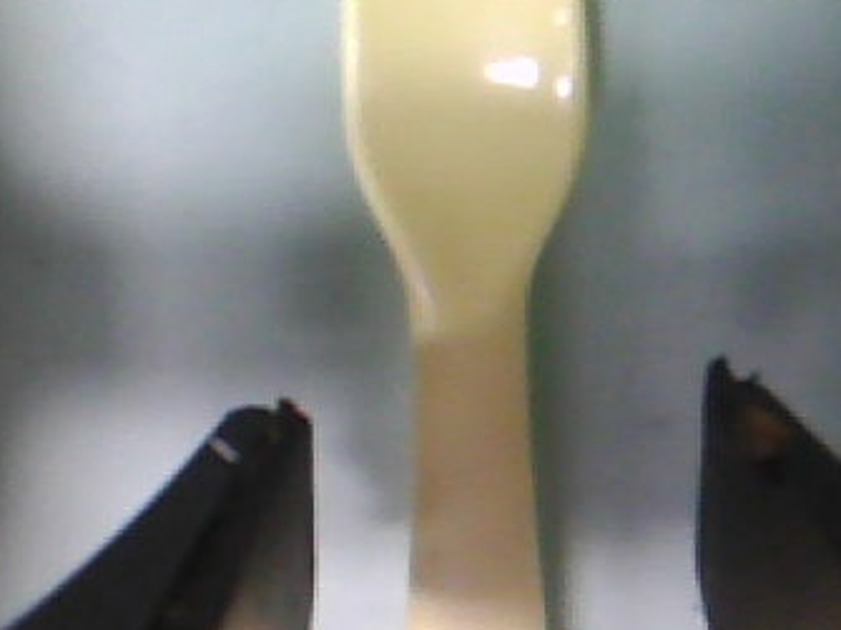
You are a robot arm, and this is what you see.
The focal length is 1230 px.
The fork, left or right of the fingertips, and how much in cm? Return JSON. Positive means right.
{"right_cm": -0.4}

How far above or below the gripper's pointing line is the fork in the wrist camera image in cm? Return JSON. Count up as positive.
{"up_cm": 3.6}

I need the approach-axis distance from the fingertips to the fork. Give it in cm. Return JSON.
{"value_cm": 2.7}

